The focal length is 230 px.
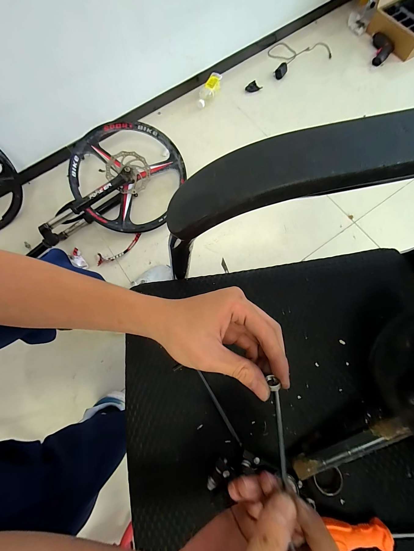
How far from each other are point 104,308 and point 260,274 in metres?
0.219

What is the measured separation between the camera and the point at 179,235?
0.193 metres

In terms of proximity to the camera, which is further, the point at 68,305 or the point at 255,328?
the point at 68,305

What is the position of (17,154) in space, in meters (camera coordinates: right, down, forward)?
(-0.700, -0.449, 0.843)

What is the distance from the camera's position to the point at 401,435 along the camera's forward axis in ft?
0.787

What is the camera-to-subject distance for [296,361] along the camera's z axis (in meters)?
0.306

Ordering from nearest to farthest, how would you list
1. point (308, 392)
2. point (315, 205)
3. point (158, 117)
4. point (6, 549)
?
point (6, 549) → point (308, 392) → point (315, 205) → point (158, 117)

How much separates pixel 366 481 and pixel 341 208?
798 millimetres

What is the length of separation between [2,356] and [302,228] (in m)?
1.112

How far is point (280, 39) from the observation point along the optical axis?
108.8 centimetres

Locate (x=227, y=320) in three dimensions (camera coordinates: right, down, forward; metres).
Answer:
(0.018, 0.040, 0.201)

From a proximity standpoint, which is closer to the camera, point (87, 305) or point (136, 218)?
point (87, 305)

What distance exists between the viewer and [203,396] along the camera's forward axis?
294 mm

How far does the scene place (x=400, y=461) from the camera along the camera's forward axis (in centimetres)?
27.2

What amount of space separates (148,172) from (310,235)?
64.8 centimetres

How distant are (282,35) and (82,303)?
1526 millimetres

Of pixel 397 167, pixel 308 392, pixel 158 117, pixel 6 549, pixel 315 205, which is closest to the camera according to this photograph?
pixel 397 167

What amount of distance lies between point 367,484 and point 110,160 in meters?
1.011

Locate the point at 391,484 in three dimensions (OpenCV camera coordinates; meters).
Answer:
(0.213, 0.242, 0.264)

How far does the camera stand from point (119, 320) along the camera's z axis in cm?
22.0

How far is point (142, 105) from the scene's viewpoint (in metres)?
0.981

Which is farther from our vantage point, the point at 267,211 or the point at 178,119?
the point at 178,119

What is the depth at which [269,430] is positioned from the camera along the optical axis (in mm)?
286
